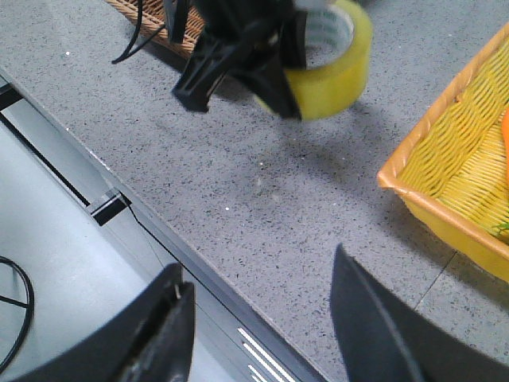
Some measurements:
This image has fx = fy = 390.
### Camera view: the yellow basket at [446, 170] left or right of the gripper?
Right, as far as I can tell.

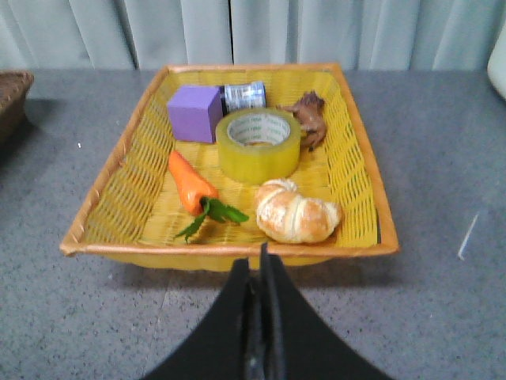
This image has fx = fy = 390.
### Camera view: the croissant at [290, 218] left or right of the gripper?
Right, as far as I can tell.

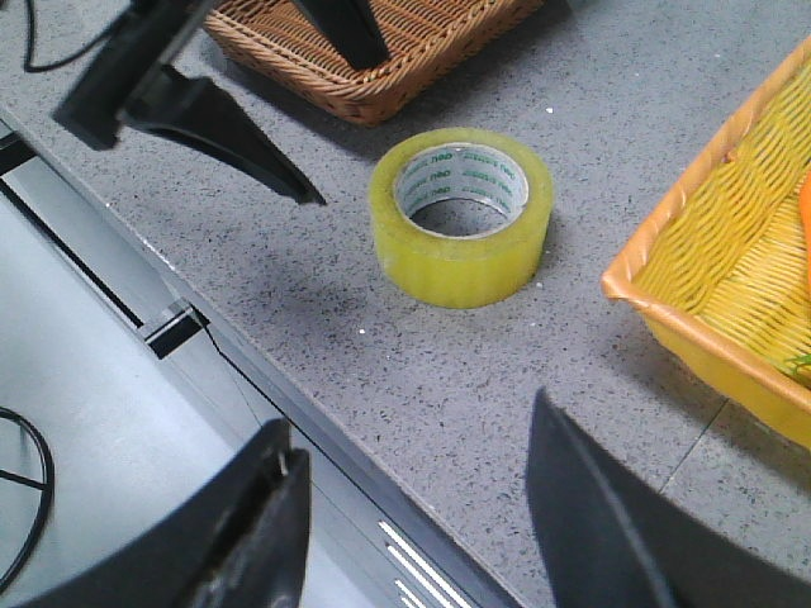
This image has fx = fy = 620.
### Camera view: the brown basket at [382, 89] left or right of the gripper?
Left, as far as I can tell.

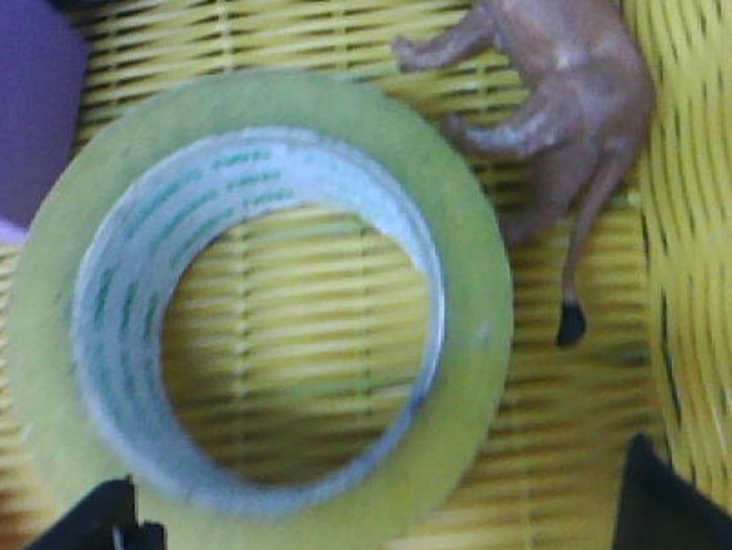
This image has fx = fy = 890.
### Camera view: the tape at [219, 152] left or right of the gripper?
Left, as far as I can tell.

